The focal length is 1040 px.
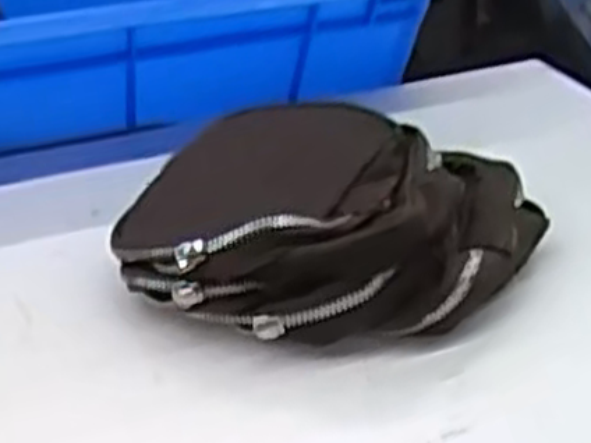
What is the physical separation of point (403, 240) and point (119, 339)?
0.13m

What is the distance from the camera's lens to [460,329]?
446 mm

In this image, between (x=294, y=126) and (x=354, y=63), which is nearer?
(x=294, y=126)

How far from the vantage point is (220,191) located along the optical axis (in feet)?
1.55

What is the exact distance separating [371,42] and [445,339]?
27.7 centimetres

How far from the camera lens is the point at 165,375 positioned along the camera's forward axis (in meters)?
0.43

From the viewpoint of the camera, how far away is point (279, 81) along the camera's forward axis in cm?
65.7

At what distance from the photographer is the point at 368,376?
423 mm

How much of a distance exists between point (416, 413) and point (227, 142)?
0.19 m

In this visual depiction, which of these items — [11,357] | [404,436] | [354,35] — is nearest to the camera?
[404,436]

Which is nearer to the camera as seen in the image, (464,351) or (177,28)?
(464,351)

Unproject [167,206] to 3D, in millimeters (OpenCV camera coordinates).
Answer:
(-58, -7, 476)

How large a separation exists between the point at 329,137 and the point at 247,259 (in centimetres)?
10.3

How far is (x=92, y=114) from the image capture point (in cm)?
60.9

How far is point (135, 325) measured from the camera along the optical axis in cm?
45.5

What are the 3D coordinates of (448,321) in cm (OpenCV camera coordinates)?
(6.6, 4.3, 44.4)

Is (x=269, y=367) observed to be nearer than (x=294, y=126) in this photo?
Yes

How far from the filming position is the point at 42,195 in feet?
1.85

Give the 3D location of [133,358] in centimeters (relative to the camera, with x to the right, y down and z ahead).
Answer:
(-6.8, 5.7, 43.6)

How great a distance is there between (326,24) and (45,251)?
231mm

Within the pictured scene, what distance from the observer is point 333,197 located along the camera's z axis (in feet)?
1.54

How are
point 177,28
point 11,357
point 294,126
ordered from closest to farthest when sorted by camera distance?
point 11,357 → point 294,126 → point 177,28

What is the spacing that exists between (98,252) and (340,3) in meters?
0.23
